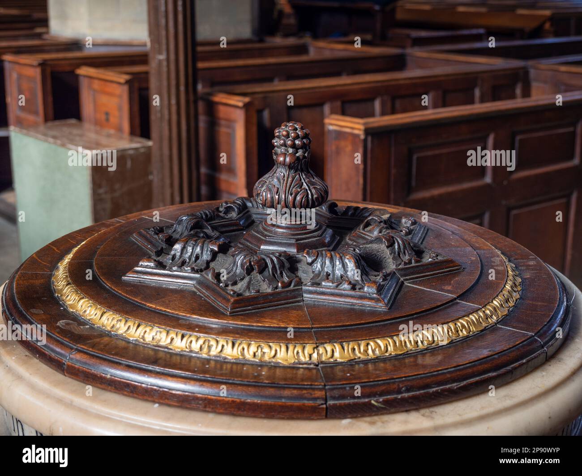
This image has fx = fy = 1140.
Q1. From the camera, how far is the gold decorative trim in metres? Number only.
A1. 1.37

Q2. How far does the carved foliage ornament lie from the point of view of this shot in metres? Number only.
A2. 1.57

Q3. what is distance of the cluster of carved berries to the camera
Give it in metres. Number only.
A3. 1.57

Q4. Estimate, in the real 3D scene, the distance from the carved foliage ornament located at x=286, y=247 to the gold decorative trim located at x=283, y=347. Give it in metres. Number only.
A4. 0.23

